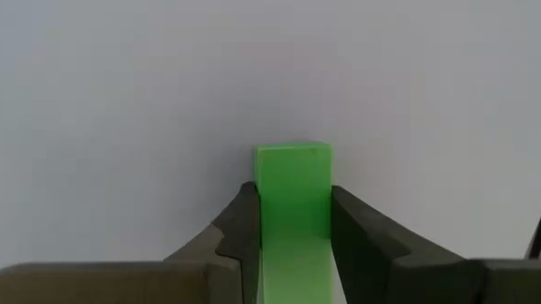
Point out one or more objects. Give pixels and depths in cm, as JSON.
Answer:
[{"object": "green block", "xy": [291, 180], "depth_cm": 9.1}]

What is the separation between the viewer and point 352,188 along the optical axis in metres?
0.103

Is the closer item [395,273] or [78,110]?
[395,273]

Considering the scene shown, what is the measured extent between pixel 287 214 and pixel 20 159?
0.078 metres

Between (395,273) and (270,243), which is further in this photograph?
(270,243)

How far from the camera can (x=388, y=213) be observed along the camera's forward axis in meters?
0.107

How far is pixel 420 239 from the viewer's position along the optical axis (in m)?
0.066

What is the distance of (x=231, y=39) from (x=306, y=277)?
78 mm

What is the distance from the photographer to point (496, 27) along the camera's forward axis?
100mm

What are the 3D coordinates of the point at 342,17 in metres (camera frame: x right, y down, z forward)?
(0.022, -0.041, 0.090)

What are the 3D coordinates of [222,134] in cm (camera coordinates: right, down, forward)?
(-1.5, -0.5, 9.0)

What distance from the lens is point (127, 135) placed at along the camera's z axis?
85mm

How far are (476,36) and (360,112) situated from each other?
0.159 ft

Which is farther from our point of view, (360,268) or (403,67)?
(403,67)

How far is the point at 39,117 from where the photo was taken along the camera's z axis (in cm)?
8.0

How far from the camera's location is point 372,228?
7.2 cm

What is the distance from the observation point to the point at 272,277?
9.5cm
